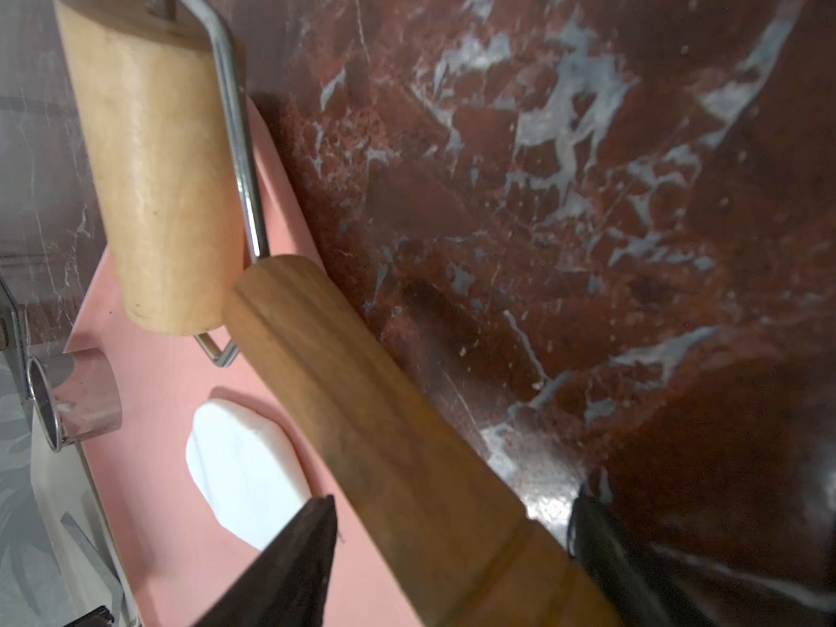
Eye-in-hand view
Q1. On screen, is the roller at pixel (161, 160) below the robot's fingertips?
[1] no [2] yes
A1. [1] no

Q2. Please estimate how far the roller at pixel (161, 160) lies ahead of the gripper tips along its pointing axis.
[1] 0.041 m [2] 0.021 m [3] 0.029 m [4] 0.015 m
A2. [1] 0.041 m

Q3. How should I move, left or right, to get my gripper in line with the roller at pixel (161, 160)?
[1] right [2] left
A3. [2] left

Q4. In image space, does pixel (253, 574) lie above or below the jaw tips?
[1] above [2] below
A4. [2] below

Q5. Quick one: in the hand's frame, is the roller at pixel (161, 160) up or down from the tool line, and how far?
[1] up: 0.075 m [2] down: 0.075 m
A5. [1] up: 0.075 m

